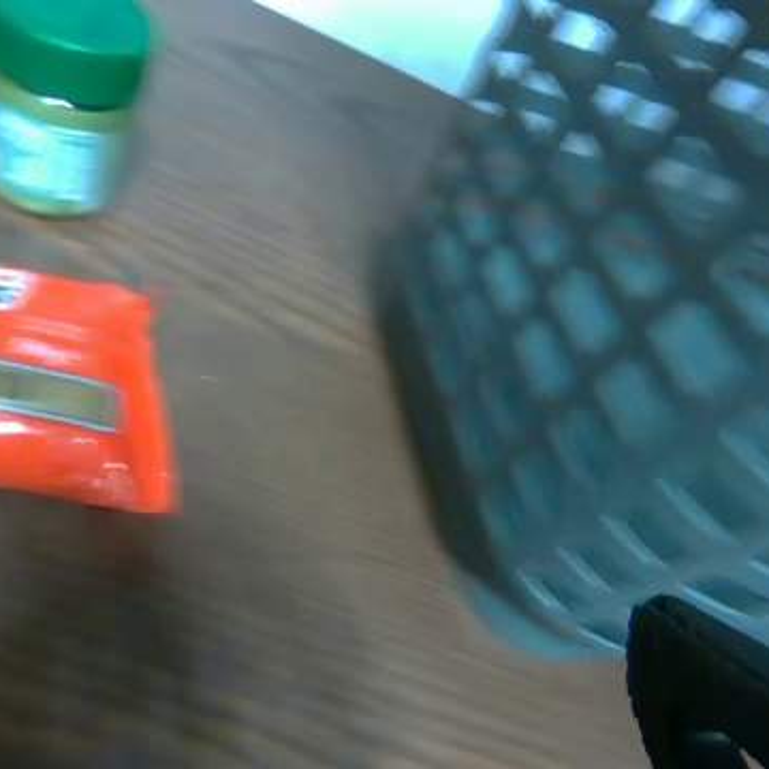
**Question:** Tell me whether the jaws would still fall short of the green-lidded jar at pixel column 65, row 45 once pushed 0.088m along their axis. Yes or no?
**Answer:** Yes.

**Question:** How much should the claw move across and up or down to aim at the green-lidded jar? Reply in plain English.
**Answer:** 0.082m left and 0.073m up to line up with the green-lidded jar.

